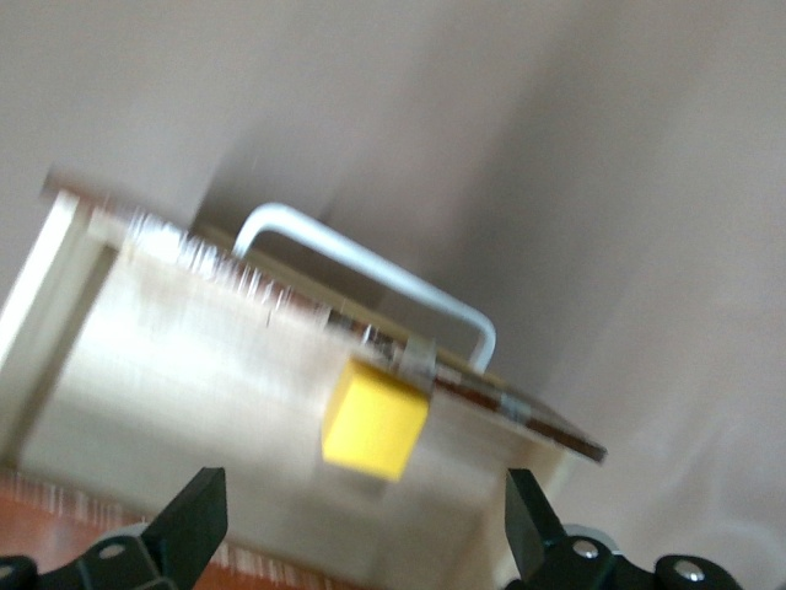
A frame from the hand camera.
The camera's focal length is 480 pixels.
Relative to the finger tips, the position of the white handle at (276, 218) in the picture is higher.
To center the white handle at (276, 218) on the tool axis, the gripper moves 6.3 cm to the left and 10.1 cm up.
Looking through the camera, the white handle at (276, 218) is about 28.9 cm away.
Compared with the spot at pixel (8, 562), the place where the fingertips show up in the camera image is higher.
